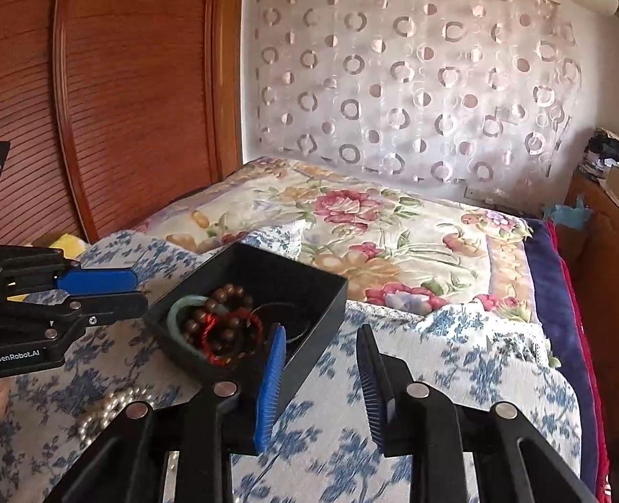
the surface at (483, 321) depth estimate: 56 centimeters.
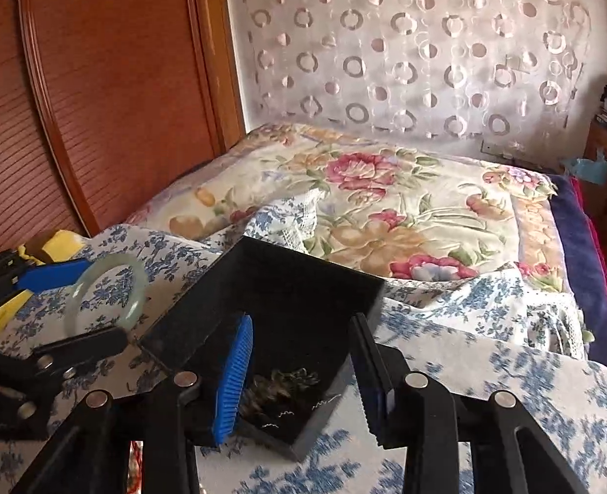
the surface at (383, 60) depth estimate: 157 centimeters.
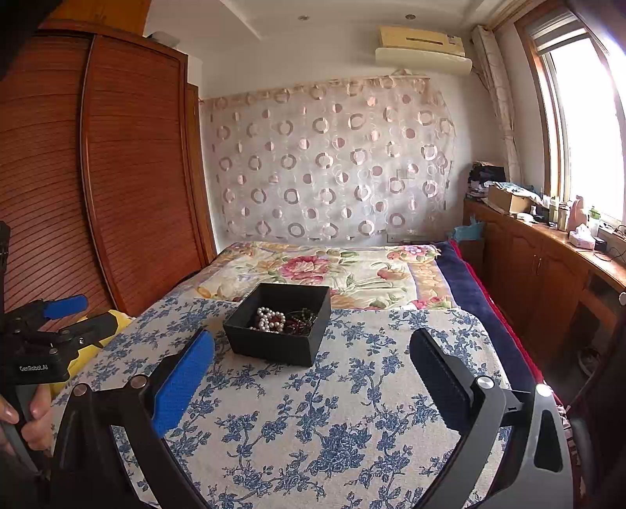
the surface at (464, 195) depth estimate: 185 centimeters.
